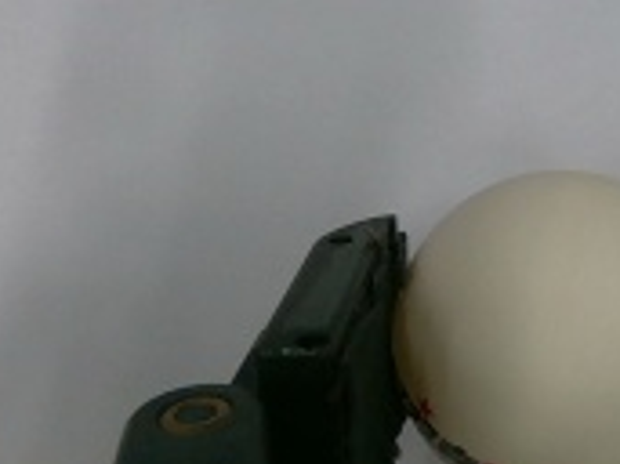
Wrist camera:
| the spot at pixel [415, 30]–the spot at pixel [578, 201] distance (inches) | 3 |
| estimated depth of the spot at pixel [317, 168] (inches) | 5 |
| farther of the spot at pixel [415, 30] and the spot at pixel [578, 201] | spot at pixel [415, 30] |
| the spot at pixel [146, 230] distance from lens (inches) | 6 |
